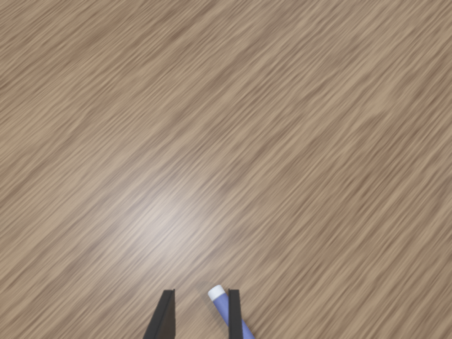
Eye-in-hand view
Operator: Is it a move to the right to line the TCP up with the spot at pixel <418, 75>?
Robot: yes
Operator: What's the camera depth reading for the marker located at <222, 308>, in millimeters?
Robot: 308 mm
Operator: Along the approach direction, how far is the spot at pixel <418, 75> past the fingertips, in millimeters?
Robot: 280 mm
Operator: Left of the end effector or right of it, where's the spot at pixel <375, 129>?
Robot: right
